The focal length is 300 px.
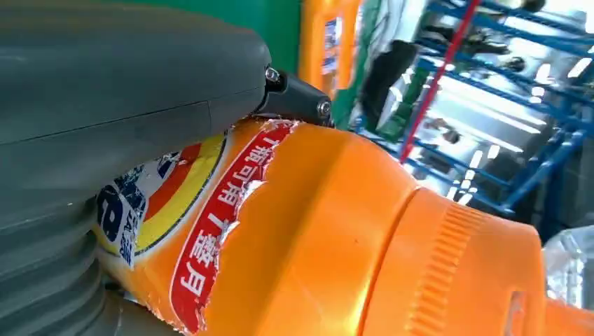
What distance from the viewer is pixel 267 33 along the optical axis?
455 mm

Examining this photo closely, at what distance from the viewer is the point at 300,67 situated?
56.4 centimetres
